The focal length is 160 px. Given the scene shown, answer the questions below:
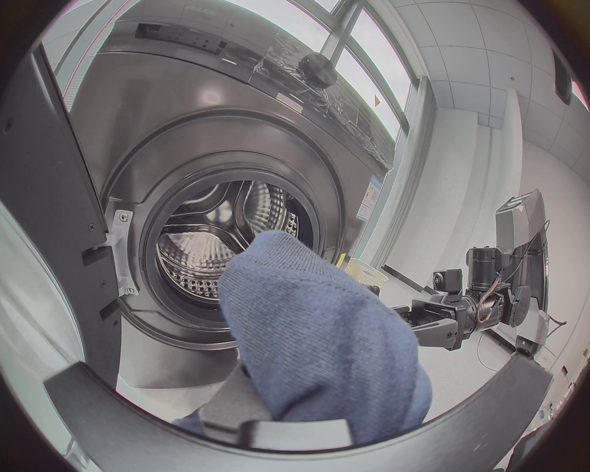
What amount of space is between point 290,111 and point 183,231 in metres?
0.45

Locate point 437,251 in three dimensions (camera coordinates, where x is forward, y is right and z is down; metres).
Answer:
(1.619, 1.824, 0.210)

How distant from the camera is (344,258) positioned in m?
0.41

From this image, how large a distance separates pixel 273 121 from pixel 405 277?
8.037 ft

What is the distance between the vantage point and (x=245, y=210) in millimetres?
515

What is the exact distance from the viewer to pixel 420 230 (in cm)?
177.4

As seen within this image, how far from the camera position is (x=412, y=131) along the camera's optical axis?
146.0 centimetres

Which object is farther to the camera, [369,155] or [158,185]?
[369,155]

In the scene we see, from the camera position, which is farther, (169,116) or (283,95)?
(283,95)

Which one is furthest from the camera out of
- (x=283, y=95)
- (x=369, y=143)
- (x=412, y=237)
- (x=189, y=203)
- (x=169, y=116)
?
(x=412, y=237)

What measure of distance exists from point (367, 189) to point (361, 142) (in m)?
0.11

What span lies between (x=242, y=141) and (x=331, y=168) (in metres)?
0.16

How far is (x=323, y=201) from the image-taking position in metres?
0.30

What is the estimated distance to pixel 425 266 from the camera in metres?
1.72

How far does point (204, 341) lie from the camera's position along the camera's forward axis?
0.914ft

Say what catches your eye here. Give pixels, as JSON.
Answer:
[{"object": "sweatshirt", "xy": [320, 344]}]

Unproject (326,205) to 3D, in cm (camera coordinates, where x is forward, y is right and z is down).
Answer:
(31.0, 6.2, -5.9)

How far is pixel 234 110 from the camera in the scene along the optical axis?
0.513 feet
